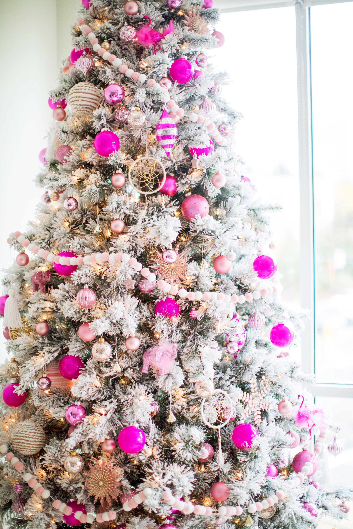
the feathered ornament at pixel x=152, y=35 depth: 4.1ft.
the gold starburst ornament at pixel x=103, y=481 camera distance: 3.8ft.
straight-line distance the pink onion shaped ornament at pixel x=166, y=132 to the pink elephant ornament at pixel x=160, y=357: 2.1ft.
camera-to-pink onion shaped ornament at pixel x=166, y=132 distance: 3.9ft.
point-to-point distance the feathered ornament at pixel x=152, y=35–the gold starburst ornament at pixel x=103, y=481: 4.2ft.
distance from camera to the cream striped knit ball ornament at pixel x=28, y=438: 4.1ft.
point x=112, y=387 z-depth: 4.0ft.
